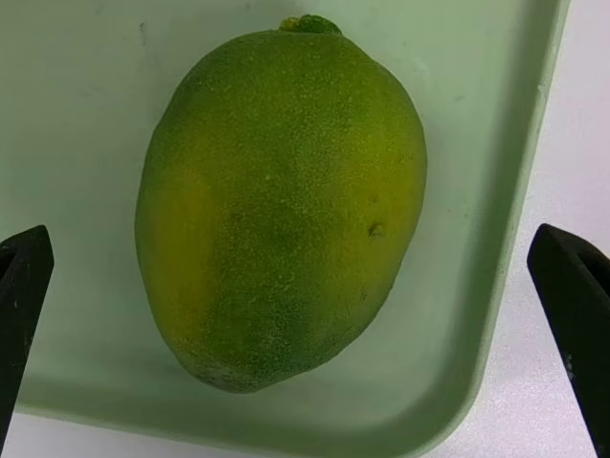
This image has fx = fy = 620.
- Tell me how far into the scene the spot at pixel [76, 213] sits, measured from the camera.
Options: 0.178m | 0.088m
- 0.178m
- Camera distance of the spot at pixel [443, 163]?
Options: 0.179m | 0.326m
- 0.179m
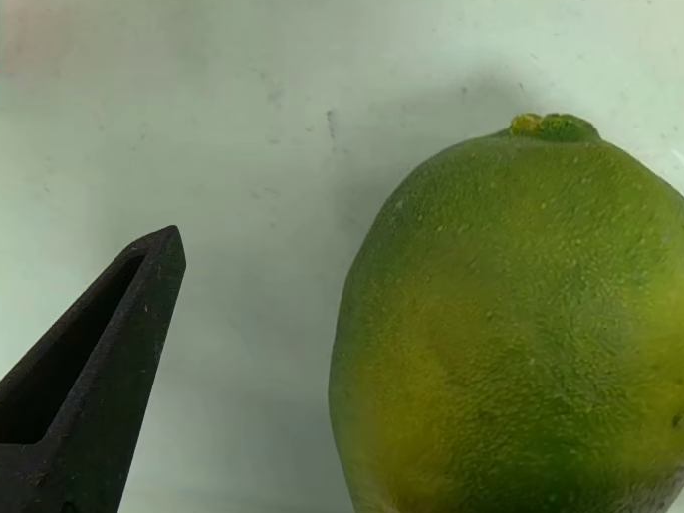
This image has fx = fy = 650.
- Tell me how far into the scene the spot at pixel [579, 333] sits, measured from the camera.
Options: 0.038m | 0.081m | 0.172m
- 0.081m
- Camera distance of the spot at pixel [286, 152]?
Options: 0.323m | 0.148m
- 0.148m
